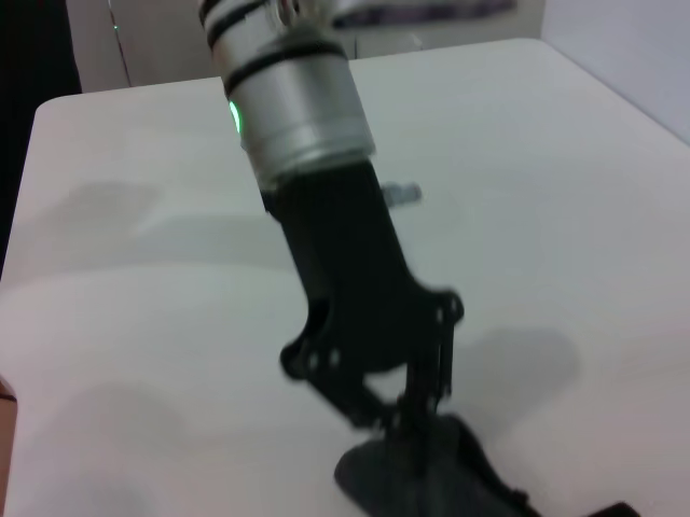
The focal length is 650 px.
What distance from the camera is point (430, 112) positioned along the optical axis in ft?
2.14

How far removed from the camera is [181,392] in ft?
1.27

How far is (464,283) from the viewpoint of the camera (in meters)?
0.46

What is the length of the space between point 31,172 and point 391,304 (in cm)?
42.6

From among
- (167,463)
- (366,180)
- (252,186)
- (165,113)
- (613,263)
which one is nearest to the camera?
(366,180)

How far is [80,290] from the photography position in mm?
453

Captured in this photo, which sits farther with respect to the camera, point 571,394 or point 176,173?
point 176,173

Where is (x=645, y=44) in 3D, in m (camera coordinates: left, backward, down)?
(-0.279, -0.627, -0.205)

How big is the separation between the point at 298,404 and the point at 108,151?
33.9 cm

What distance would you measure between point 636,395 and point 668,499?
6.6 centimetres

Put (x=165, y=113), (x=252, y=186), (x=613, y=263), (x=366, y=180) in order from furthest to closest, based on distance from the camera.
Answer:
(x=165, y=113)
(x=252, y=186)
(x=613, y=263)
(x=366, y=180)

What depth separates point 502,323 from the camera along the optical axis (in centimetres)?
43.0

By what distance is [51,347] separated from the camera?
41.3cm

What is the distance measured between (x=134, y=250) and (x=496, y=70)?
44.9 cm

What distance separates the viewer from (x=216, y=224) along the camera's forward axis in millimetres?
512

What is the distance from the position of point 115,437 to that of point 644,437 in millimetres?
291

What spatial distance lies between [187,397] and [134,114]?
36.8 centimetres

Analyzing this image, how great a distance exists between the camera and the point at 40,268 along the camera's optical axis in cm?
47.1

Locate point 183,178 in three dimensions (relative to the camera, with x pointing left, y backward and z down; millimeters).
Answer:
(144, -562, -70)

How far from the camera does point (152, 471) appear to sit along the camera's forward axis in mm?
346

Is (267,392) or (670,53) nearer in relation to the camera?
(267,392)

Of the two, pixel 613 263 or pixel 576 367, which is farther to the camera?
pixel 613 263

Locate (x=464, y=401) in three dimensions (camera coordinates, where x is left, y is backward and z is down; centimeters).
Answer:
(-6.5, -38.2, 8.2)
